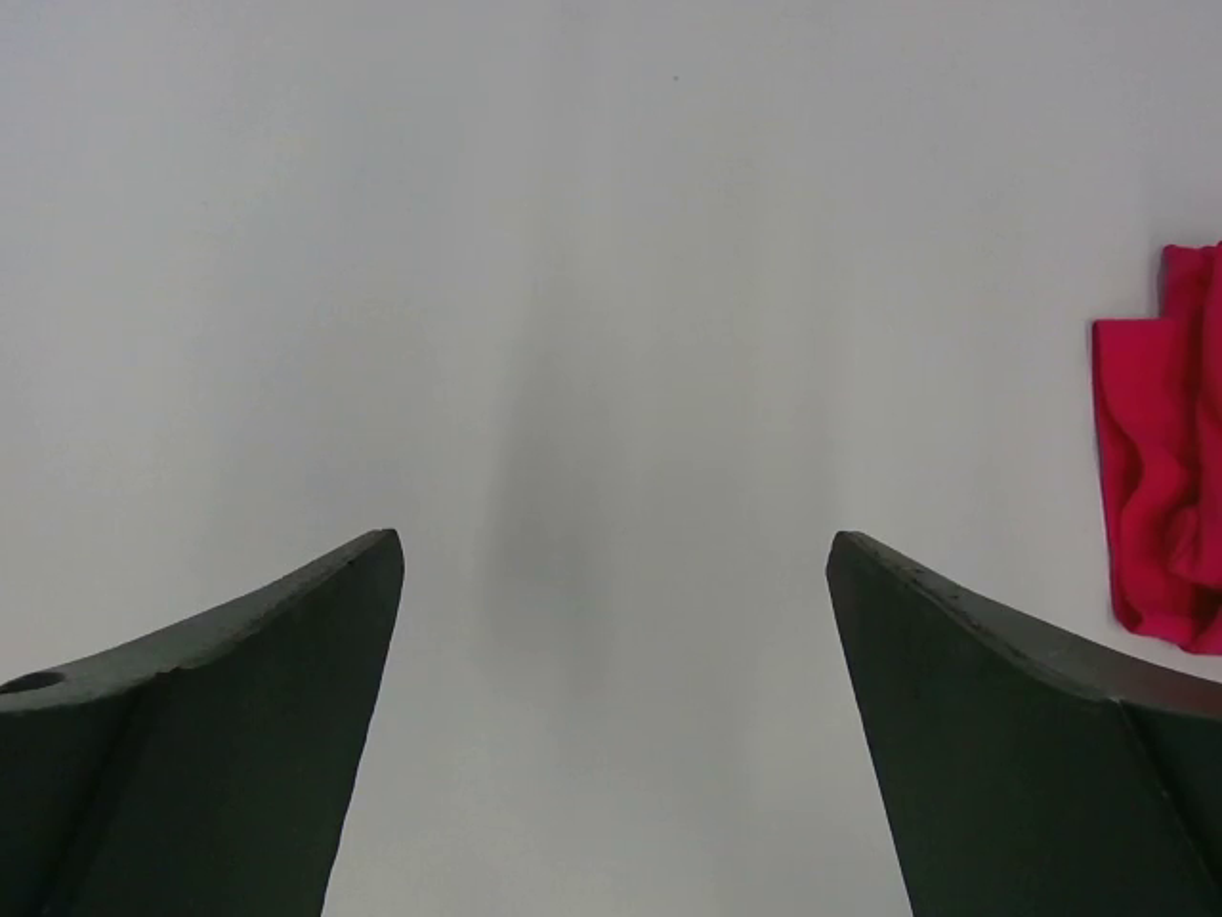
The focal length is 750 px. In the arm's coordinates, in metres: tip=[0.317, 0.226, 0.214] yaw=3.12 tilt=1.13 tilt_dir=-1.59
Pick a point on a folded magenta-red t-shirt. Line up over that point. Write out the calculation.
Folded magenta-red t-shirt: at (1165, 480)
Where the gripper would land: (621, 605)
Offset right in the image ~ 0.250 m
Offset up in the image ~ 0.053 m
Image right, in the arm's axes = (cos(yaw), sin(yaw)) = (cos(3.12), sin(3.12)) = (-1.000, 0.022)
Image up, in the arm's axes = (-sin(yaw), cos(yaw)) = (-0.022, -1.000)
Move = offset right * image right + offset up * image up = 0.250 * (-1.000, 0.022) + 0.053 * (-0.022, -1.000) = (-0.251, -0.048) m
Goal = tip + move = (0.317, 0.226) + (-0.251, -0.048) = (0.066, 0.178) m
Distance to move = sqrt((-0.251)**2 + (-0.048)**2) = 0.256 m
Lined up before the move (within 0.02 m)? 0.256 >= 0.02, so no
